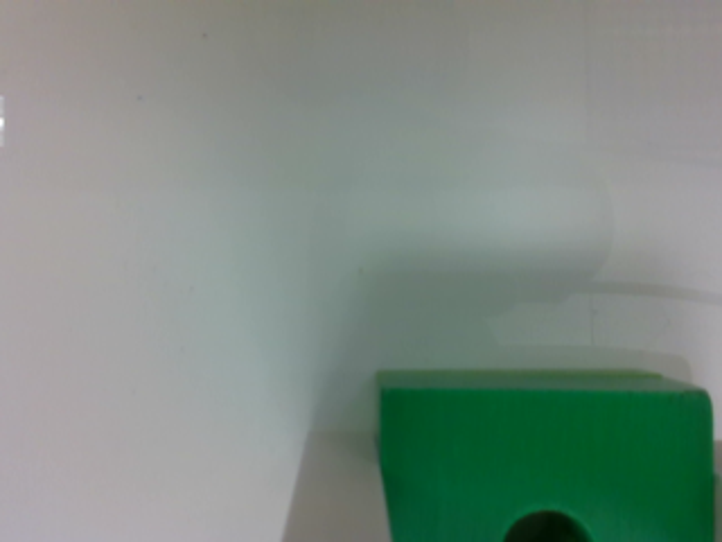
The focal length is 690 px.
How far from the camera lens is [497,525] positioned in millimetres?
115

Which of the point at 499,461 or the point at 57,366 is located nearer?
the point at 499,461

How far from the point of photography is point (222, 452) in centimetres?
14.7

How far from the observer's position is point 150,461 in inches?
5.77

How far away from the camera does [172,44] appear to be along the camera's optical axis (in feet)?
0.486

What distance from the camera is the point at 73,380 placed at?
14.7 centimetres

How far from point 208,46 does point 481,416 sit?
0.095m

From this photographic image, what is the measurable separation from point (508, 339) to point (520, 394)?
0.032 m

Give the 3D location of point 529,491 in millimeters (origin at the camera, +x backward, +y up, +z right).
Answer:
(-116, -37, 28)

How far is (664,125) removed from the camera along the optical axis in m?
0.149

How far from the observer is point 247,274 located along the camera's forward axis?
0.147 metres

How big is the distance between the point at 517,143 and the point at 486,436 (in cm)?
6.5

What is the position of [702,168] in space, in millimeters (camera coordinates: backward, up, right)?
(-149, 22, 72)

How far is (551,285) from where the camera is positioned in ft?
0.485

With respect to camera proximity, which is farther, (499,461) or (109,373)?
(109,373)

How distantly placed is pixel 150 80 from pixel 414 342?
7.9 cm

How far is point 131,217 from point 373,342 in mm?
58

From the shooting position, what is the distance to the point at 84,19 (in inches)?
5.83

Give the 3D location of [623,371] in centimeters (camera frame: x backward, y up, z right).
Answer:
(-14.8, -2.2, 5.5)
